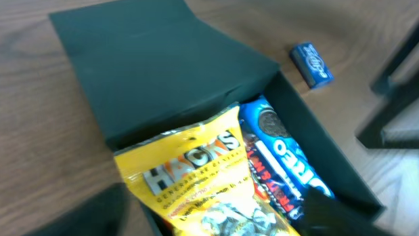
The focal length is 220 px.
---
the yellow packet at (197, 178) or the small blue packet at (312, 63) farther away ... the small blue packet
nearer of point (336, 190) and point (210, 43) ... point (336, 190)
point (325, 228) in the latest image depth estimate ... 7.3 cm
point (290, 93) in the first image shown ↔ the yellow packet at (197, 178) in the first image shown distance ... 15.0 cm
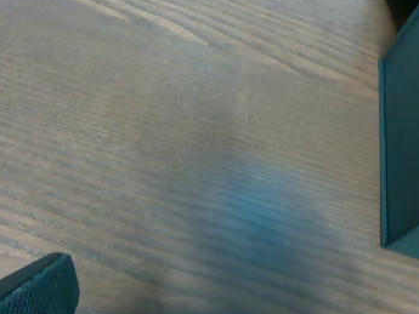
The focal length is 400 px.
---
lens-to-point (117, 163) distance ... 23.3 cm
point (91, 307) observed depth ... 19.1 cm
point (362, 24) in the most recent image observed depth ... 35.6 cm
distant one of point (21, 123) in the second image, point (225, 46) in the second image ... point (225, 46) in the second image
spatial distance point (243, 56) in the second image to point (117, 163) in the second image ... 13.1 cm
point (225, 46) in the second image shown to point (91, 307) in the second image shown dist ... 20.1 cm
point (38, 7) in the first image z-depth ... 30.6 cm
